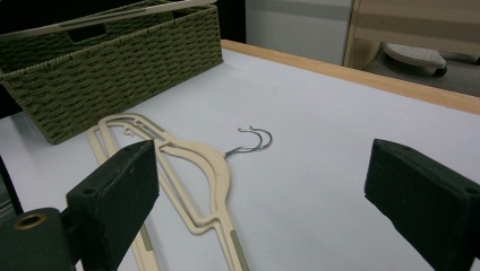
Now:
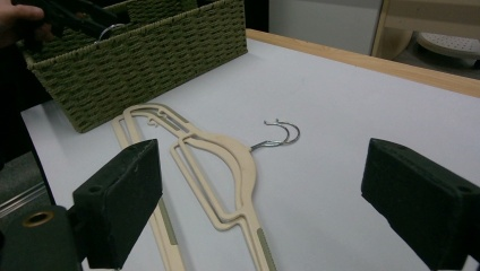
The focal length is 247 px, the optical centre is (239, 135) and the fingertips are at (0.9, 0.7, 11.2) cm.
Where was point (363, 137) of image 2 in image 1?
[335, 141]
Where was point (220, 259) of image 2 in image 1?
[195, 262]
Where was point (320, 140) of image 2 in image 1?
[292, 145]
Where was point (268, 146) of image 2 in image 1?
[242, 151]
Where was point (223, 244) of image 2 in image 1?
[198, 247]
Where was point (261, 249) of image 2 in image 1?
[234, 250]
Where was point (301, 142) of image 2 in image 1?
[274, 147]
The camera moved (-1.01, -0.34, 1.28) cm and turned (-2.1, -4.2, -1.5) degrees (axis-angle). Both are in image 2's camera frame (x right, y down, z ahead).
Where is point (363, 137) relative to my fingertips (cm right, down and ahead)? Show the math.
Match in image 1: (335, 141)
Lens distortion: small
Corrected for the turn = (335, 141) rotated by (2.1, 4.2, 1.5) degrees = (356, 135)
Shift in x = 356 − 363 = -7 px, too small to triangulate
Depth ≈ 31.0 cm
Right of the camera = (x − centre x) × depth / focal length = (363 − 239) × 31.0 / 247 = 15.6 cm
Down from the camera = (y − centre y) × depth / focal length = (137 − 135) × 31.0 / 247 = 0.3 cm
From the fingertips = (right, down, depth) − fingertips = (15.6, 0.3, 31.0) − (0.9, 0.7, 11.2) = (14.7, -0.4, 19.8) cm
Between the fingers? no
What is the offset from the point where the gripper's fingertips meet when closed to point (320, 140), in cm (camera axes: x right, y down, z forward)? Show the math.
Match in image 1: (292, 145)
Lens distortion: small
Corrected for the turn = (292, 145) rotated by (2.1, 4.2, 1.5) degrees = (311, 138)
Shift in x = 311 − 320 = -9 px, too small to triangulate
Depth ≈ 31.6 cm
Right of the camera = (x − centre x) × depth / focal length = (320 − 239) × 31.6 / 247 = 10.4 cm
Down from the camera = (y − centre y) × depth / focal length = (140 − 135) × 31.6 / 247 = 0.6 cm
From the fingertips = (right, down, depth) − fingertips = (10.4, 0.6, 31.6) − (0.9, 0.7, 11.2) = (9.5, -0.1, 20.4) cm
Between the fingers? no
